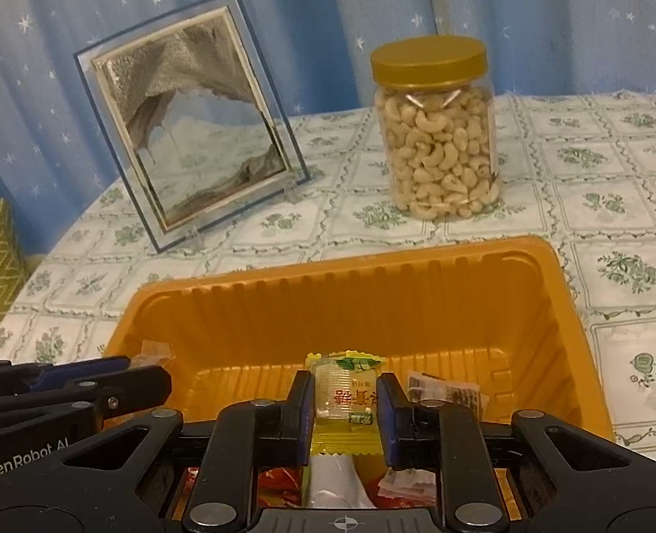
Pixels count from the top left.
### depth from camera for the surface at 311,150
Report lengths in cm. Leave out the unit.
53.6

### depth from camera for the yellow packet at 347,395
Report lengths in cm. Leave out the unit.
13.0

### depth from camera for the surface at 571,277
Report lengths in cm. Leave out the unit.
28.5

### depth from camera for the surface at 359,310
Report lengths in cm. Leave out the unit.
26.6

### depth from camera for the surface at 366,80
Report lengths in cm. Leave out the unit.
59.3

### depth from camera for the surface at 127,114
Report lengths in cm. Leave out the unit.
37.8

